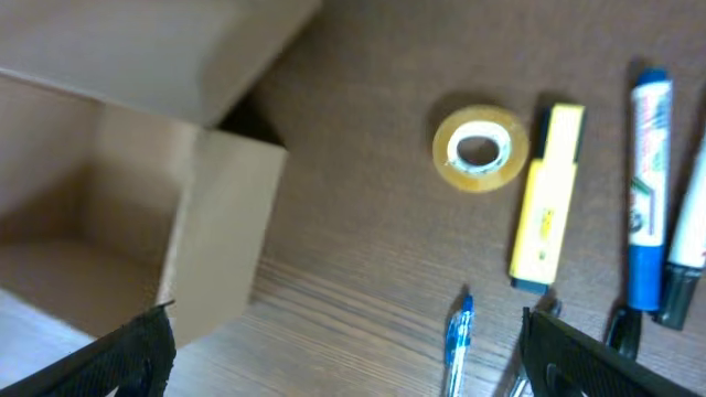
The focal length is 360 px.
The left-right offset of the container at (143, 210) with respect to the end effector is 18.3 cm to the left.
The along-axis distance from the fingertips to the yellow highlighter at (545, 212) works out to 12.5 cm.
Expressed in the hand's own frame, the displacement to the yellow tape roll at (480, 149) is 8.7 cm to the right, 0.0 cm up and 16.2 cm forward.
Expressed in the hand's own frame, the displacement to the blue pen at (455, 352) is 7.2 cm to the right, 12.7 cm down and 10.7 cm forward.
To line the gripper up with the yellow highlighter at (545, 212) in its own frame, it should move 12.0 cm to the right and 2.9 cm down.
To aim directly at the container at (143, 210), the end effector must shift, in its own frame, down.
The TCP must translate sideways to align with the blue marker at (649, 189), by 17.3 cm to the right.
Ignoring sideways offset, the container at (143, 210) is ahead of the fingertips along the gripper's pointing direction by 20.8 cm.
